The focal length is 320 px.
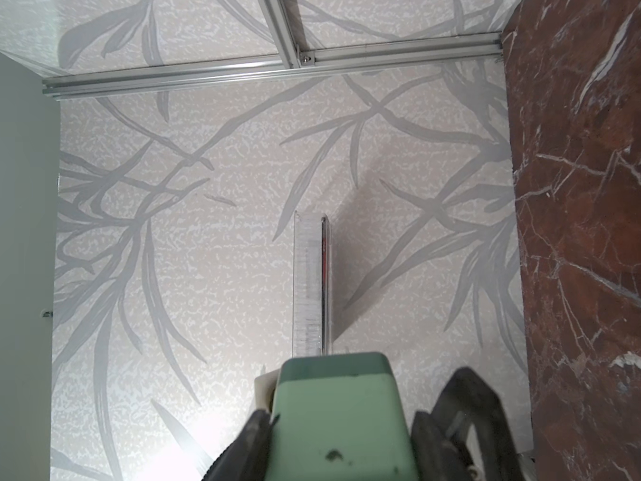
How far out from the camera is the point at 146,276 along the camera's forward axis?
703 millimetres

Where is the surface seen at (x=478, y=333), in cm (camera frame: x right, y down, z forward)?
(30.4, 16.8, 59.8)

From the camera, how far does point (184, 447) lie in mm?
666

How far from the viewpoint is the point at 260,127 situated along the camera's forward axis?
0.690 meters

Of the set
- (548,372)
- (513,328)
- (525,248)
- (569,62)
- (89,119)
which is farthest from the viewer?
(89,119)

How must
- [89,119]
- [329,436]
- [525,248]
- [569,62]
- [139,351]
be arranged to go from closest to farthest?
[329,436] < [569,62] < [525,248] < [139,351] < [89,119]

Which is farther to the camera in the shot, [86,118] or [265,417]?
[86,118]

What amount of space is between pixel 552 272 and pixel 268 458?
1.556ft

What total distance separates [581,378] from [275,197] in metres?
0.563

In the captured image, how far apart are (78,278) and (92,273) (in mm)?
34

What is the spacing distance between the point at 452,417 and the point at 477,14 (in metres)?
0.667

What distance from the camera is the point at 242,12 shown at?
1.833 ft

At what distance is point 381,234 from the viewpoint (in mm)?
639

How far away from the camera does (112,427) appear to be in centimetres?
69.0

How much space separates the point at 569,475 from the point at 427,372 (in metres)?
0.245

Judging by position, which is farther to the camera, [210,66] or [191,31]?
[210,66]

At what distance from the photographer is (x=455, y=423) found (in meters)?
0.106

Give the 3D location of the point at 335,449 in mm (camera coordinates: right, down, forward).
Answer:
(4, 52, 85)

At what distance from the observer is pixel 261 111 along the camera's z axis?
0.691 metres

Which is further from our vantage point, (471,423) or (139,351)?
(139,351)

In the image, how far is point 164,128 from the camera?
722 millimetres

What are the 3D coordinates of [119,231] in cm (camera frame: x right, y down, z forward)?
(-43.3, -1.8, 72.0)

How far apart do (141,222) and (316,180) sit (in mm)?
386
